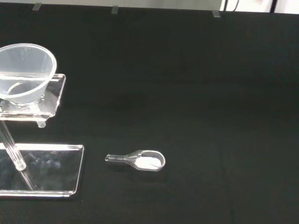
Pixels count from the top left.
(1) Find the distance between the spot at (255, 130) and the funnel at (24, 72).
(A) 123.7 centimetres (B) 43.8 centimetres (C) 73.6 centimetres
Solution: B
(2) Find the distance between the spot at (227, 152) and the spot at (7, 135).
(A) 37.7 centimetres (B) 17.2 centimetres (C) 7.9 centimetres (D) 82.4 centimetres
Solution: A
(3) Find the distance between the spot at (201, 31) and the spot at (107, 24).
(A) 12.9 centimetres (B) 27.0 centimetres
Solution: B
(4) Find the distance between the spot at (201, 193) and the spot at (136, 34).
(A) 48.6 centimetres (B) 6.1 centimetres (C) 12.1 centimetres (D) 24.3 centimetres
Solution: A
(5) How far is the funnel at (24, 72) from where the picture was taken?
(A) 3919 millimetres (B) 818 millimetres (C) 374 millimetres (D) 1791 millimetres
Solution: C
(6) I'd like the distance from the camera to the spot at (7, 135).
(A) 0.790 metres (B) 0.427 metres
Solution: B
